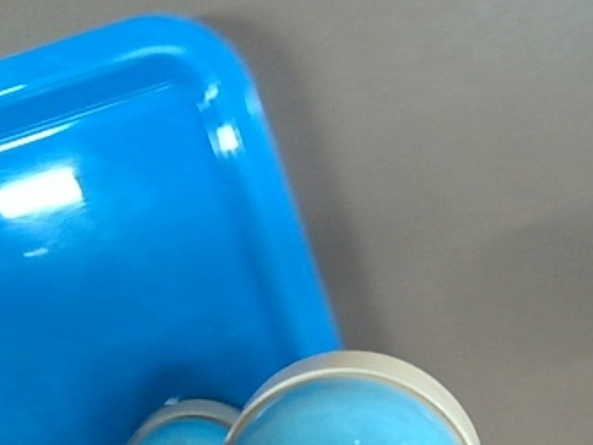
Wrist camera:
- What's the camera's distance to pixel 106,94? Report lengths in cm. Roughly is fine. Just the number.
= 29
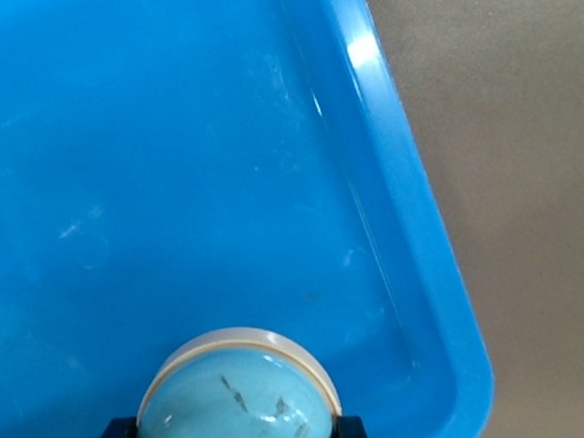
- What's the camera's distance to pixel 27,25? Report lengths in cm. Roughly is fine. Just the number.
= 21
